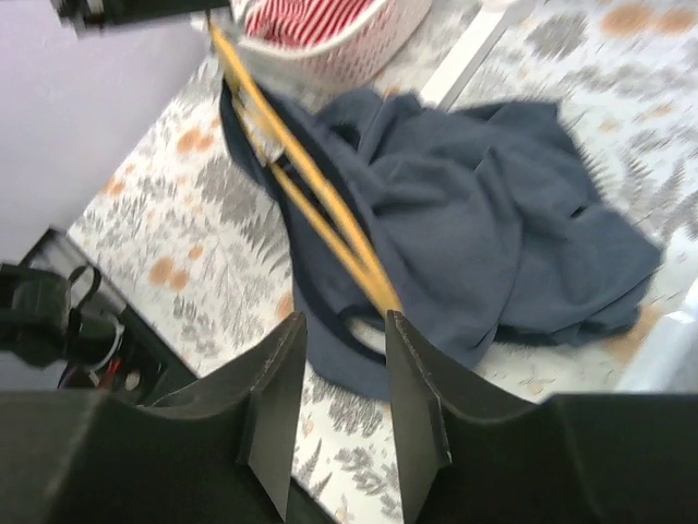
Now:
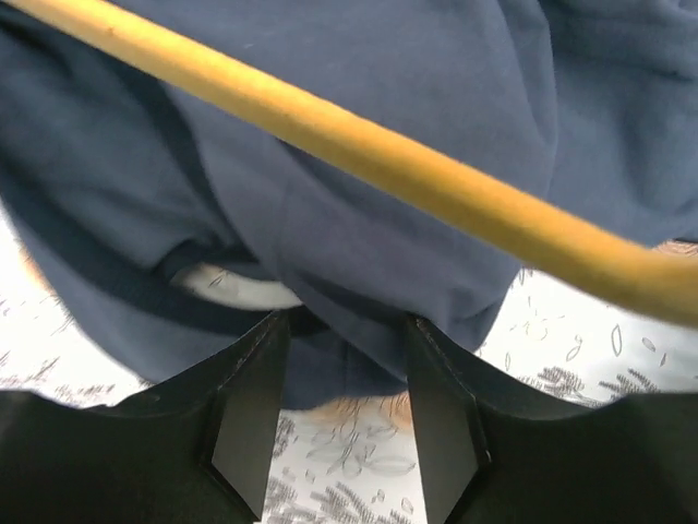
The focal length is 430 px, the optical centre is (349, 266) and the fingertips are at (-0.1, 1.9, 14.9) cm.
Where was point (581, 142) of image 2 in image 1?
[539, 270]
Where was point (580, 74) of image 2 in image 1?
[541, 243]
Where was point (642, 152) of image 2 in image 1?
[564, 275]
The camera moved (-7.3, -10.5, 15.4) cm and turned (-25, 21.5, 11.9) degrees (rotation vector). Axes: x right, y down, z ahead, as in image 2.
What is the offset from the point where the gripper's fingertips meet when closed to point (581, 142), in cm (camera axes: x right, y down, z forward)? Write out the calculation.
Match in image 1: (539, 270)
Lens distortion: small
Corrected for the turn = (539, 270) rotated by (25, -21.5, -11.9) degrees = (352, 53)
Shift in x = 352 − 581 = -229 px
Pixels from centre = 352 − 349 = 3 px
Depth = (focal length × move right − pixels from centre × move ahead) ÷ shift = (430 × (-7.3) − 3 × 15.4) ÷ (-229) = (-3139 − 46.2) ÷ (-229) = -3185.2 ÷ (-229) = 13.9 cm
Right of the camera = (x − centre x) × depth ÷ focal length = (581 − 349) × 13.9 ÷ 430 = 7.5 cm
Down from the camera = (y − centre y) × depth ÷ focal length = (142 − 266) × 13.9 ÷ 430 = -4.0 cm
From the fingertips = (right, down, depth) − fingertips = (7.5, -4.0, 13.9) − (-0.1, 1.9, 14.9) = (7.6, -5.9, -1.0) cm
Between the fingers? no
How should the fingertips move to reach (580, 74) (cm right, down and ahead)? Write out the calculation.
Match in image 1: (541, 243)
Lens distortion: small
Corrected for the turn = (541, 243) rotated by (25, -21.5, -11.9) degrees = (351, 22)
Shift in x = 351 − 580 = -229 px
Pixels from centre = 351 − 349 = 2 px
Depth = (focal length × move right − pixels from centre × move ahead) ÷ shift = (430 × (-7.3) − 2 × 15.4) ÷ (-229) = (-3139 − 30.8) ÷ (-229) = -3169.8 ÷ (-229) = 13.8 cm
Right of the camera = (x − centre x) × depth ÷ focal length = (580 − 349) × 13.8 ÷ 430 = 7.4 cm
Down from the camera = (y − centre y) × depth ÷ focal length = (74 − 266) × 13.8 ÷ 430 = -6.2 cm
From the fingertips = (right, down, depth) − fingertips = (7.4, -6.2, 13.8) − (-0.1, 1.9, 14.9) = (7.5, -8.1, -1.1) cm
Between the fingers? no
